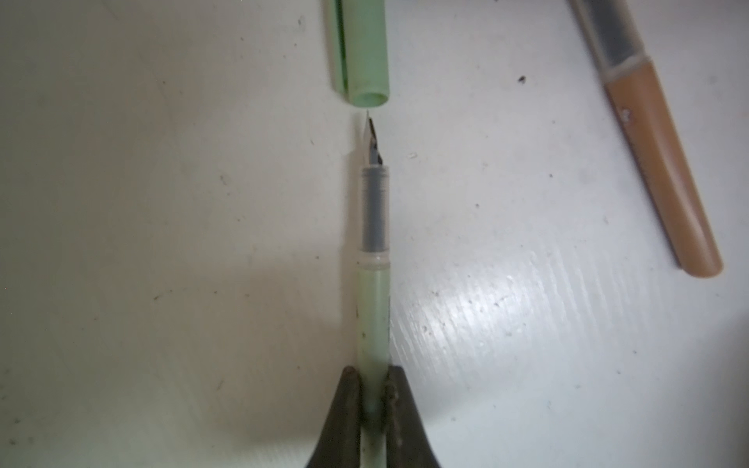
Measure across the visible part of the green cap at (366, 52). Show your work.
Real size: about 1.8 cm
Endpoints: (332, 54), (386, 51)
Size in the image = sqrt((386 - 332)^2 + (54 - 51)^2) = 54 px
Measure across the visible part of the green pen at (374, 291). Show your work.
Real size: about 1.1 cm
Endpoints: (357, 291), (389, 291)
Size in the image = 389 - 357 = 32 px
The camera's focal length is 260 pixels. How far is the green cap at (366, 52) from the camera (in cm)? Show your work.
Depth = focal length * real size / size in the image = 260 * 1.8 / 54 = 8.7 cm
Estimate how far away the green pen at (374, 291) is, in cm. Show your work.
Depth = focal length * real size / size in the image = 260 * 1.1 / 32 = 8.9 cm
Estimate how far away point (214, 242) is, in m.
0.089
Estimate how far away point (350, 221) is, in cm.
9.2
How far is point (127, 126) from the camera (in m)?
0.084
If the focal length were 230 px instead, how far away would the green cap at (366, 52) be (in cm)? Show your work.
Depth = focal length * real size / size in the image = 230 * 1.8 / 54 = 7.7 cm
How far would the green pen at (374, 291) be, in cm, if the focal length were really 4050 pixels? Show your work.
Depth = focal length * real size / size in the image = 4050 * 1.1 / 32 = 139.2 cm
